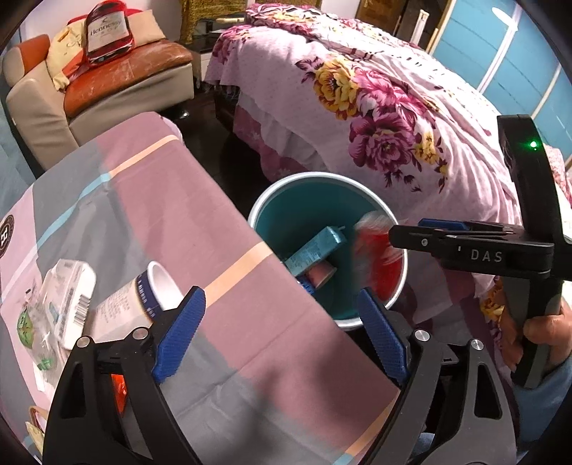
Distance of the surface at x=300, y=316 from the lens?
180 millimeters
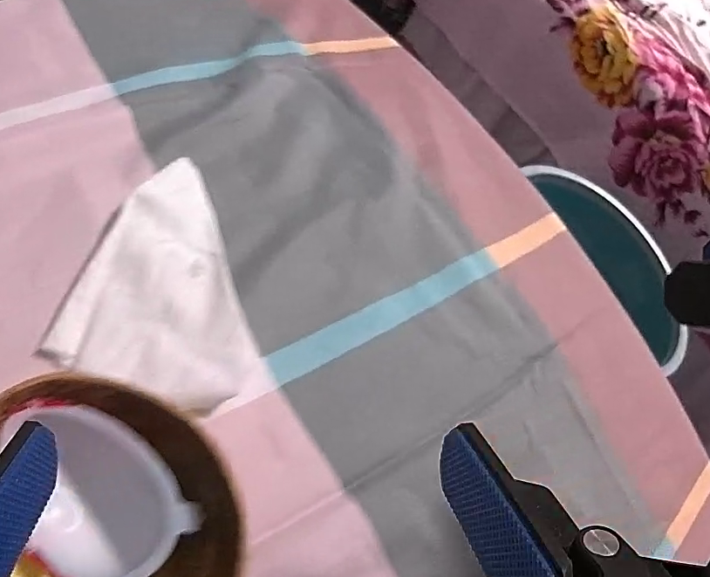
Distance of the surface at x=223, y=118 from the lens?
302 millimeters
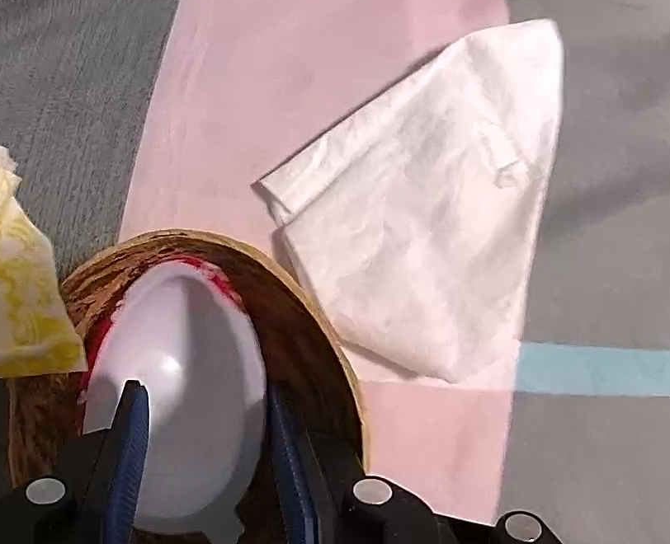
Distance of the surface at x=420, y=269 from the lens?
146 millimeters
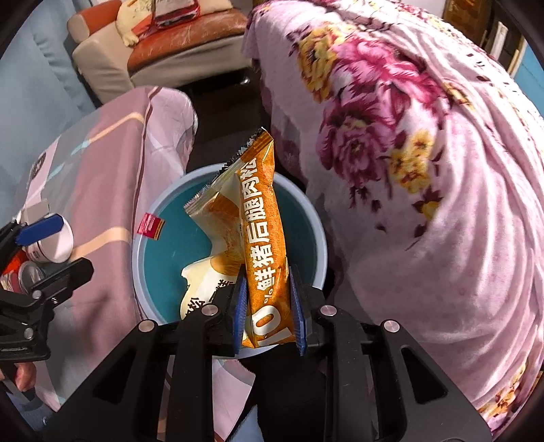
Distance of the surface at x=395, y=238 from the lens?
162 millimeters
